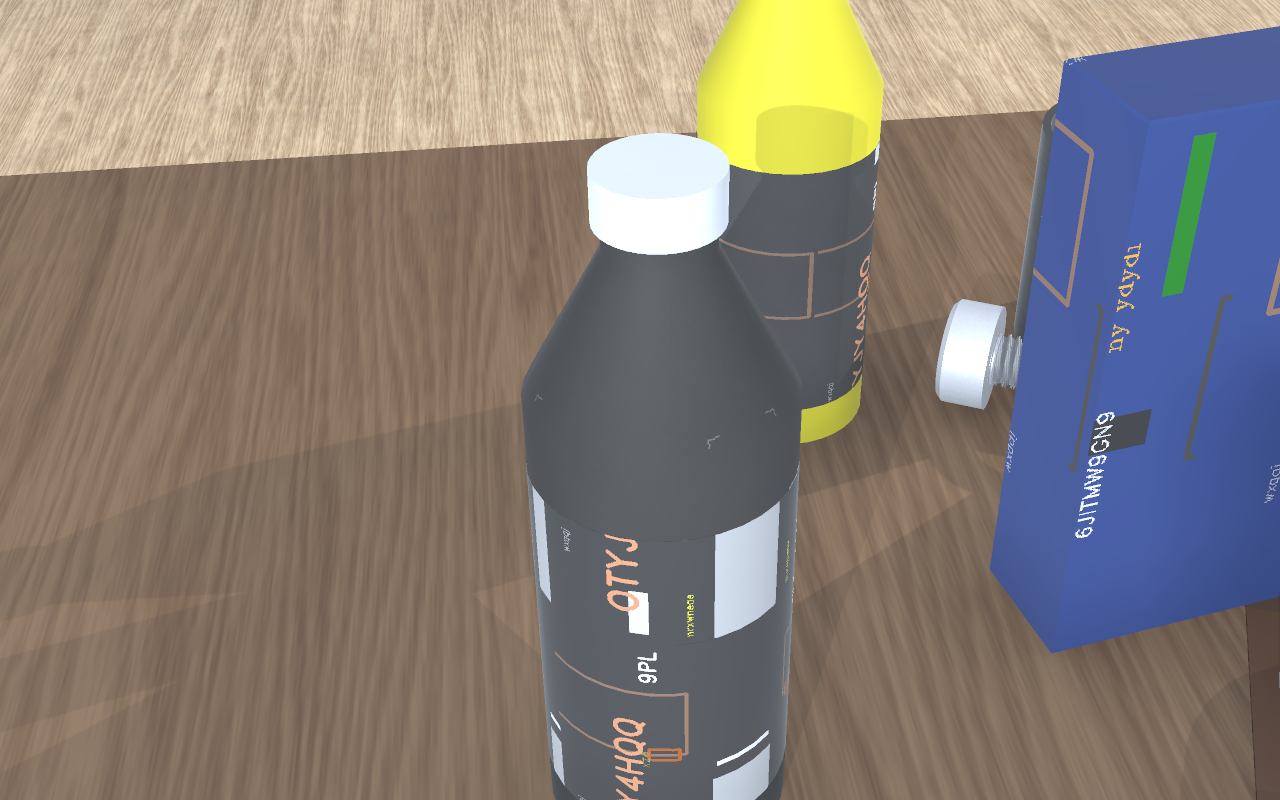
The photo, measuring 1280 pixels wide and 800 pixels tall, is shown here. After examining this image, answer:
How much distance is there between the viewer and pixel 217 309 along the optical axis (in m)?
0.64

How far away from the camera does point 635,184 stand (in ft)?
1.06

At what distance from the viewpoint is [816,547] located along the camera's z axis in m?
0.52

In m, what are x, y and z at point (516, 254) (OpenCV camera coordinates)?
(-0.053, -0.062, 0.675)

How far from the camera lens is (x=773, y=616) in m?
0.38

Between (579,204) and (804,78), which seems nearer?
(804,78)

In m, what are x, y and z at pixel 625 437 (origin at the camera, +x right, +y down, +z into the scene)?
(-0.003, 0.008, 0.338)

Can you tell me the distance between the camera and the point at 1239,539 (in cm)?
46.9

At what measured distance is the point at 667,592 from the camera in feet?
1.18

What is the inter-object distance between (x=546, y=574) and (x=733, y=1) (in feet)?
8.77

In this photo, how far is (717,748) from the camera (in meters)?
0.39

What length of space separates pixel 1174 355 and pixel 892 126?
372 mm

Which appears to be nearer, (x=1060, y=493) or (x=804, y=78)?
(x=1060, y=493)

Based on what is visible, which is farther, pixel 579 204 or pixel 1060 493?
pixel 579 204

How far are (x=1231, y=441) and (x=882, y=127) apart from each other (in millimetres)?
358

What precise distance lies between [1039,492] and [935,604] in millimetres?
56

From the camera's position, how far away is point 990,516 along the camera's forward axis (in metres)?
0.53
